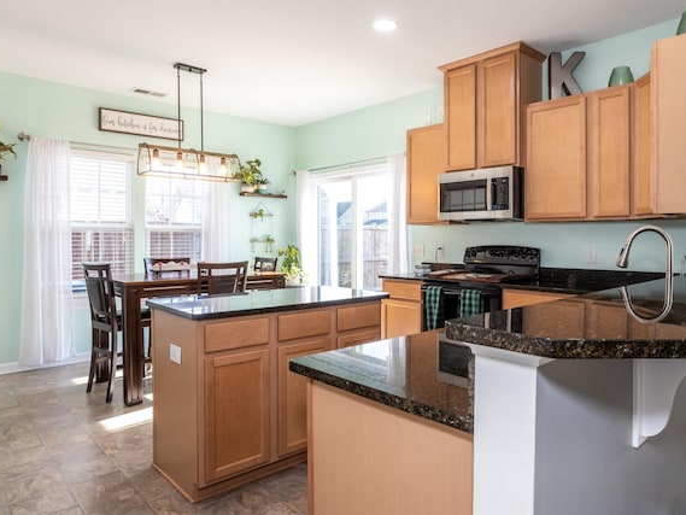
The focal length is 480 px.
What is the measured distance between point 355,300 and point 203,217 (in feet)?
10.9

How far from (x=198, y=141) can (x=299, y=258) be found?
1841 mm

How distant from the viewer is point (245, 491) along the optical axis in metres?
2.38

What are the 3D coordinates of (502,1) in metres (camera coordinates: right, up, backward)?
(0.97, 1.56, -2.89)

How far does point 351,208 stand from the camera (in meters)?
5.66

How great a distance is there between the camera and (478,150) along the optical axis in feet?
12.4

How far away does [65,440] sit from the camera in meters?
2.96

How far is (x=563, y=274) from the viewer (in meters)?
3.69

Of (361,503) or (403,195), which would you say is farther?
(403,195)

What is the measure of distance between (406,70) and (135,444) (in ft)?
11.5

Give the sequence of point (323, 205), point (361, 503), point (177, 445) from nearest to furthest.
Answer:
point (361, 503) < point (177, 445) < point (323, 205)

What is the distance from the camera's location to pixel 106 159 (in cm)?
496

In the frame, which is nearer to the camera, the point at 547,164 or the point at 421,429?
the point at 421,429

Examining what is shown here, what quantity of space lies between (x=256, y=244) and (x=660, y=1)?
4.63 meters

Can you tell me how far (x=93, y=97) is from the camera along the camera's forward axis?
4.84 meters

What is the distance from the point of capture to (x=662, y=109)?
8.42 ft

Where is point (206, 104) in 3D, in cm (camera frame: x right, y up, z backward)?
(-150, 169, -532)

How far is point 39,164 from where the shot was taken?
177 inches

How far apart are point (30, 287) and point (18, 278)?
0.18m

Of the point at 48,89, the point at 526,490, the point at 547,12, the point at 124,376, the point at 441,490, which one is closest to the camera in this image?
the point at 526,490

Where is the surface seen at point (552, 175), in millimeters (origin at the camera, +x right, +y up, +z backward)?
(1528, 597, -3437)

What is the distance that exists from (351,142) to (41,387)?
3.84m

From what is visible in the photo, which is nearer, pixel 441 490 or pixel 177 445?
pixel 441 490
